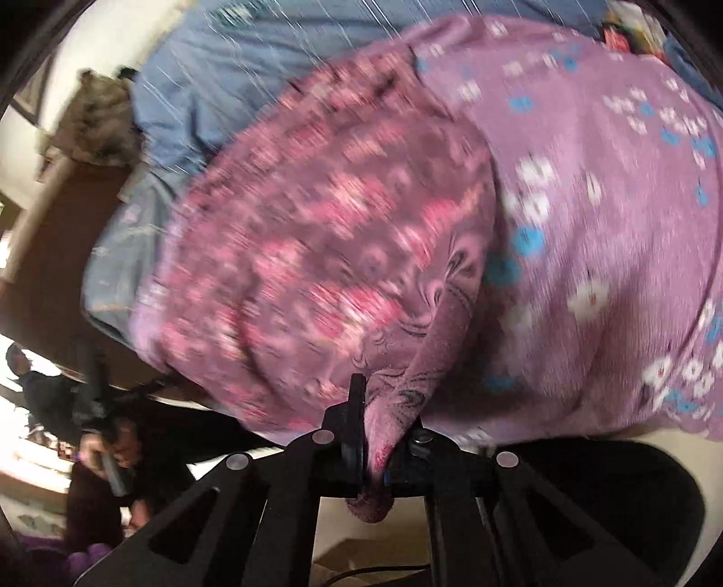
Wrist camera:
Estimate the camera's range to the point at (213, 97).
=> 42.9 centimeters
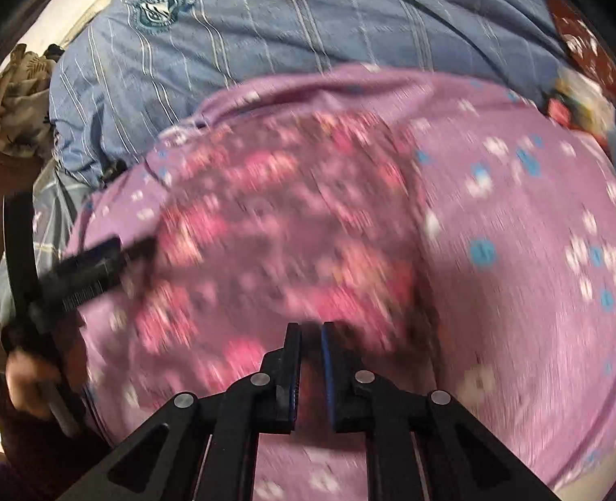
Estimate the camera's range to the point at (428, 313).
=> 14.1 centimeters
